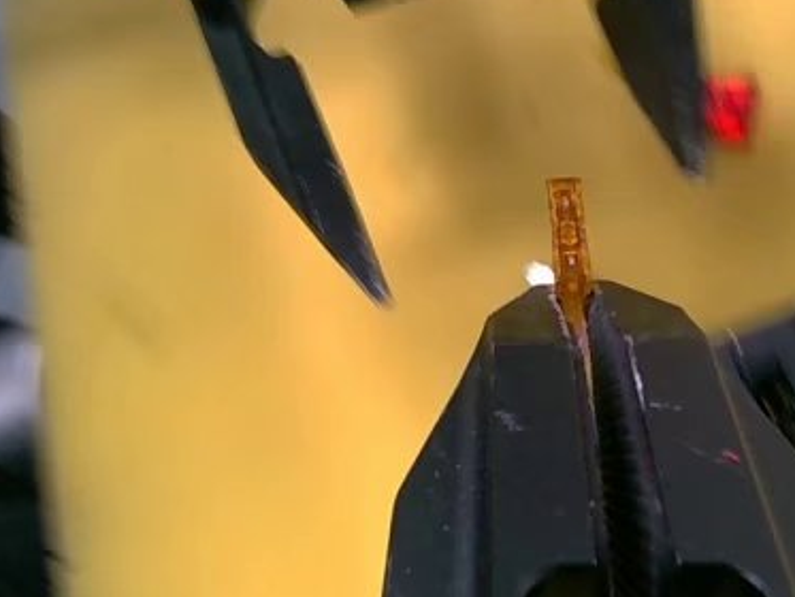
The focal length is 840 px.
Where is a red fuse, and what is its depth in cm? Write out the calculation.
Position in the image: (729, 105)
Edge pixels: (732, 75), (732, 146)
Apparent span = 146 − 75 = 71 px
True span ≈ 1.9 cm
Depth = focal length × true span ÷ apparent span = 840 × 1.9 ÷ 71 = 22.5 cm
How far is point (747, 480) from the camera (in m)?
0.064
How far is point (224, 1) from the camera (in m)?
0.164
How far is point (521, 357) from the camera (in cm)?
7.4
